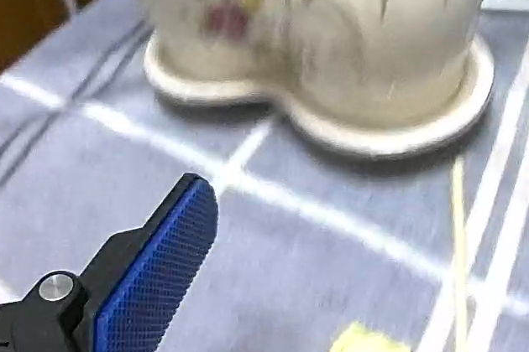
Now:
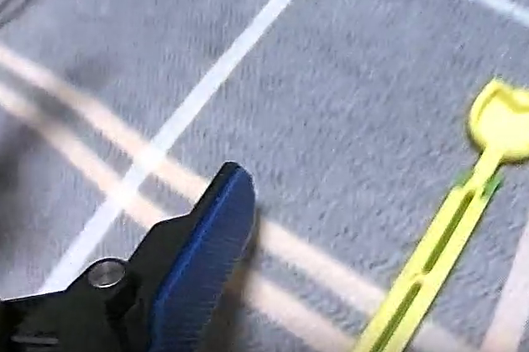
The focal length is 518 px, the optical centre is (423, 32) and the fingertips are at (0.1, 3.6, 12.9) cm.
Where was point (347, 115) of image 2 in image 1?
[229, 349]
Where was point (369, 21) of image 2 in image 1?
[253, 259]
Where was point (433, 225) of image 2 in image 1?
out of view
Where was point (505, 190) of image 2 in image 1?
out of view
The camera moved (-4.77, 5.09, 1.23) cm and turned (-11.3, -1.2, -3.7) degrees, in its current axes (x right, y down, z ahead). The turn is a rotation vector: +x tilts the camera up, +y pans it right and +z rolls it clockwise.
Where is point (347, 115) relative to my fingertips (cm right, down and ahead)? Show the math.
Same point in image 1: (229, 349)
Lens distortion: too large to triangulate
Depth ≈ 15.4 cm
Right of the camera = (x - centre x) · depth / focal length = (347 - 423) · 15.4 / 518 = -2.3 cm
Down from the camera = (y - centre y) · depth / focal length = (115 - 32) · 15.4 / 518 = 2.5 cm
Offset = (right, down, depth) - fingertips = (-2.3, 2.5, 15.4) - (0.1, 3.6, 12.9) = (-2.4, -1.1, 2.5) cm
Would the fingertips close on that exact spot? no
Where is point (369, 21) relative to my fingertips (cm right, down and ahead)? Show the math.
Same point in image 1: (253, 259)
Lens distortion: too large to triangulate
Depth ≈ 18.3 cm
Right of the camera = (x - centre x) · depth / focal length = (369 - 423) · 18.3 / 518 = -1.9 cm
Down from the camera = (y - centre y) · depth / focal length = (21 - 32) · 18.3 / 518 = -0.4 cm
Offset = (right, down, depth) - fingertips = (-1.9, -0.4, 18.3) - (0.1, 3.6, 12.9) = (-2.0, -4.0, 5.4) cm
Would the fingertips close on that exact spot? no
